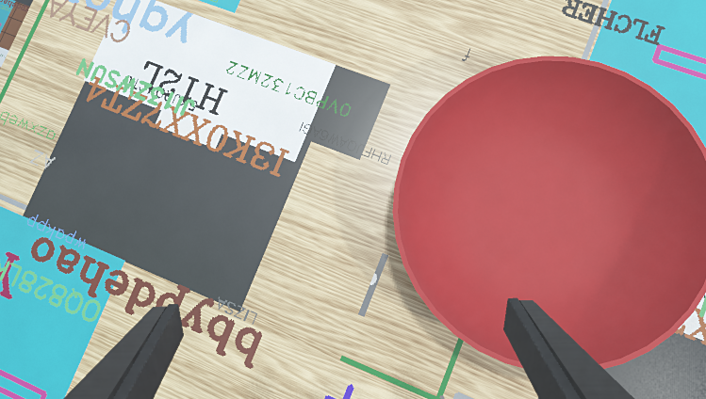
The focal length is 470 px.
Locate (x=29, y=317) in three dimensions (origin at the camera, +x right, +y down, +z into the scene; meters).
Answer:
(-0.231, 0.084, 0.334)

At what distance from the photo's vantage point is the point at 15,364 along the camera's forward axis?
33.0 centimetres

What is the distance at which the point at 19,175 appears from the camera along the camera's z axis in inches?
13.78

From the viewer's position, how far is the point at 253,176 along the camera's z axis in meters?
0.336

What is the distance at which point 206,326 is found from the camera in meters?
0.324

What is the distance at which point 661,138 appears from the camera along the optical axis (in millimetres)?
288

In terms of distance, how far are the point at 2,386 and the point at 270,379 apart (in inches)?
7.58

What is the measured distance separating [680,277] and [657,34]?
16.8 cm

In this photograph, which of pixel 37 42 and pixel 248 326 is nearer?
pixel 248 326

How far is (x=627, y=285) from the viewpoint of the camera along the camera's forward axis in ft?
0.959

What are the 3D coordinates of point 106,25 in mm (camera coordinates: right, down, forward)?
(-187, -132, 361)

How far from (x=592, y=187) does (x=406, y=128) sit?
128mm

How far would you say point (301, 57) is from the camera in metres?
0.346

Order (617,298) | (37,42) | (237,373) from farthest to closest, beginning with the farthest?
(37,42) → (237,373) → (617,298)

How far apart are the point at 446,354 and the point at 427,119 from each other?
0.153 m

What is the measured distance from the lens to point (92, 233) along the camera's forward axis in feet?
1.114

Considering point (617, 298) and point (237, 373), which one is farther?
point (237, 373)
